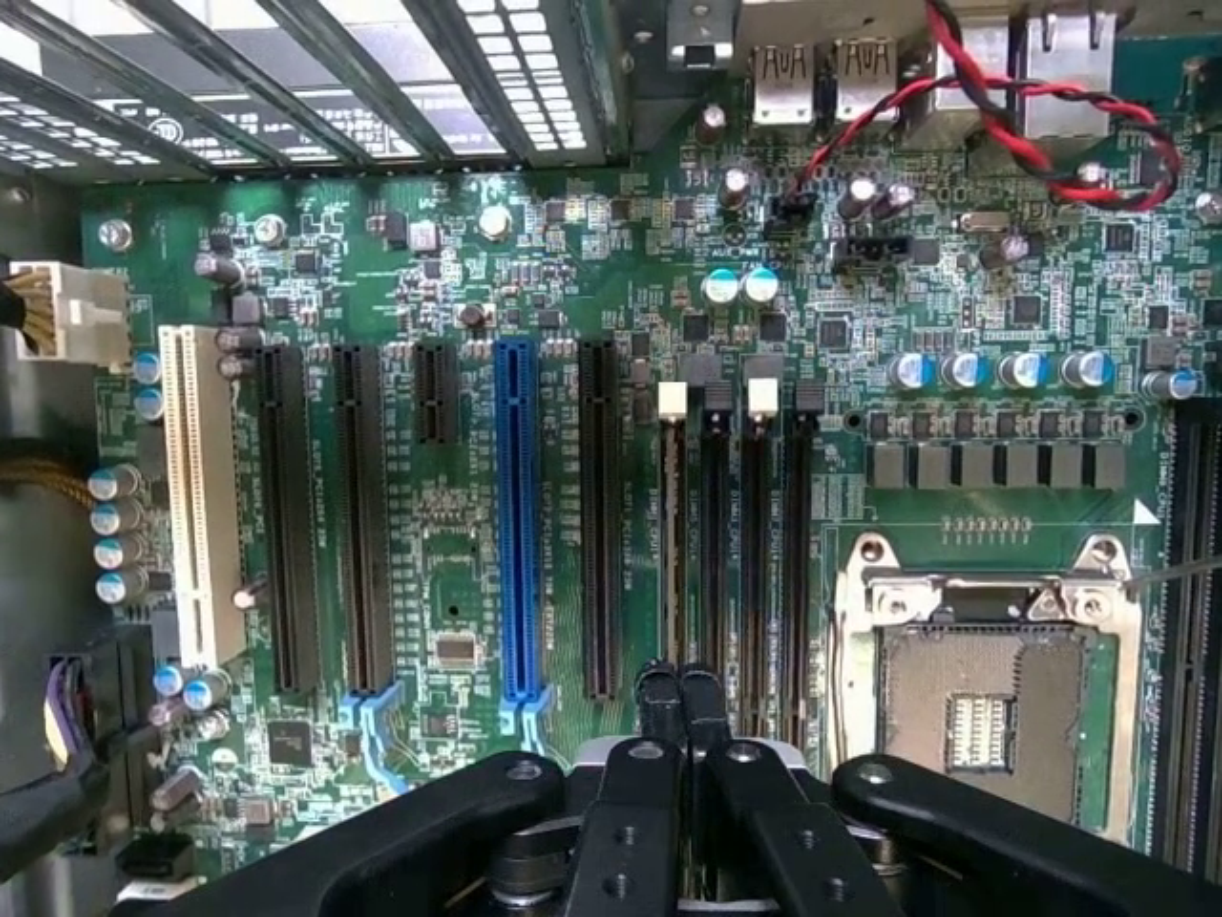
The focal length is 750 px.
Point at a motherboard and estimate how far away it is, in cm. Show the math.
Position in the image: (485, 444)
Edges: (140, 472), (1173, 443)
Size in pixels = √((1173 − 140)² + (472 − 443)²) = 1033 px
Actual size ≈ 26.2 cm
Distance from the camera = focal length × actual size / size in pixels = 750 × 26.2 / 1033 = 19.0 cm
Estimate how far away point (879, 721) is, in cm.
19.1
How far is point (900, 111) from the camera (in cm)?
16.8
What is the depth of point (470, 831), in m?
0.091
